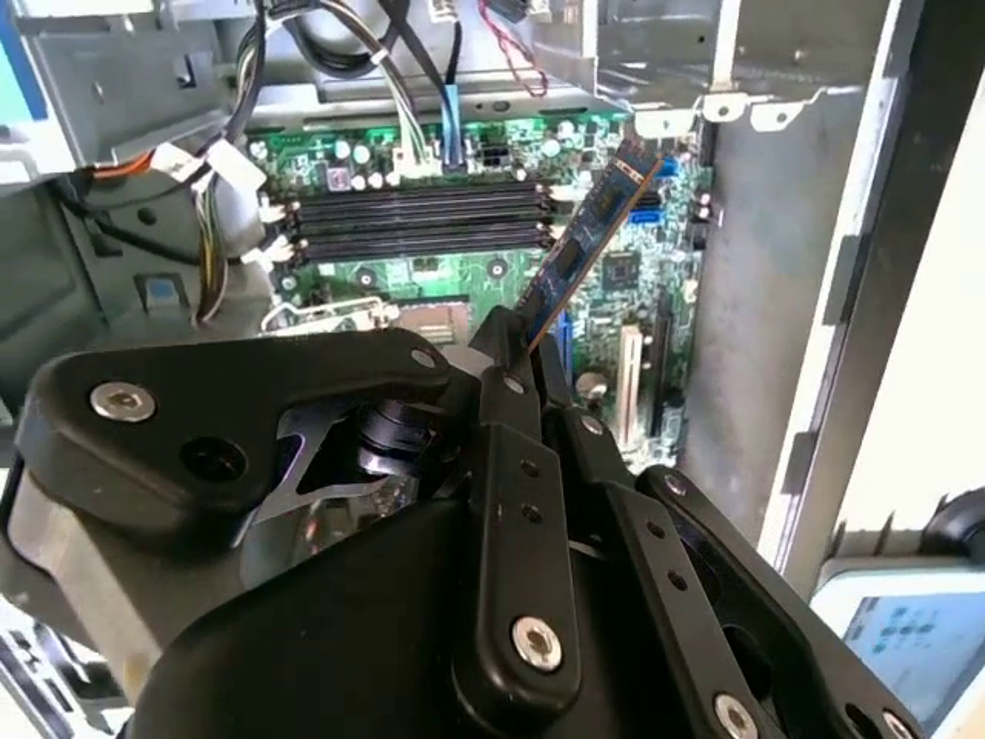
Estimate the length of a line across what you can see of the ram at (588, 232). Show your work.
Real size ≈ 4.9 cm
Opposite edges: (526, 323), (645, 149)
Apparent size = sqrt((645 - 526)^2 + (323 - 149)^2) = 211 px
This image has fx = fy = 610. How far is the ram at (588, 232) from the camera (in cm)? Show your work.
Depth = focal length * real size / apparent size = 610 * 4.9 / 211 = 14.2 cm
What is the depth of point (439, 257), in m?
0.345
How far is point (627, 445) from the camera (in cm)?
41.0
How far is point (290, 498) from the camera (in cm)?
9.3
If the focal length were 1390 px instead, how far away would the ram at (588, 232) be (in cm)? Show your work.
Depth = focal length * real size / apparent size = 1390 * 4.9 / 211 = 32.3 cm
